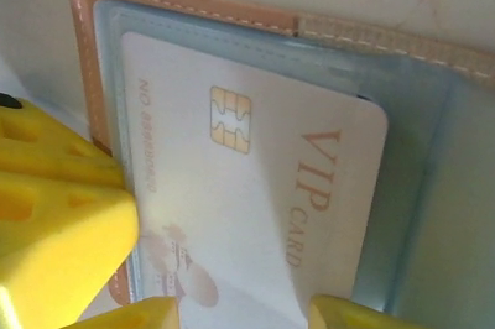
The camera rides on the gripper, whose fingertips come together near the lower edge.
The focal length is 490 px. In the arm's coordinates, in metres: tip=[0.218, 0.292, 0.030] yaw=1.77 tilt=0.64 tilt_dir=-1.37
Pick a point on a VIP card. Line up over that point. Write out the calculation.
VIP card: pixel (254, 184)
Where the gripper would land: (273, 292)
Error right in the image ≈ -0.005 m
Error up in the image ≈ 0.024 m
Image right, in the arm's axes = (cos(yaw), sin(yaw)) = (cos(1.77), sin(1.77)) = (-0.198, 0.980)
Image up, in the arm's axes = (-sin(yaw), cos(yaw)) = (-0.980, -0.198)
Move = error right × image right + error up × image up = -0.005 × (-0.198, 0.980) + 0.024 × (-0.980, -0.198) = (-0.023, -0.010) m
Goal = tip + move = (0.218, 0.292) + (-0.023, -0.010) = (0.195, 0.282) m
Length of the move = √((-0.023)² + (-0.010)²) = 0.025 m
Lined up before the move (within 0.02 m)? 0.025 ≥ 0.02, so no
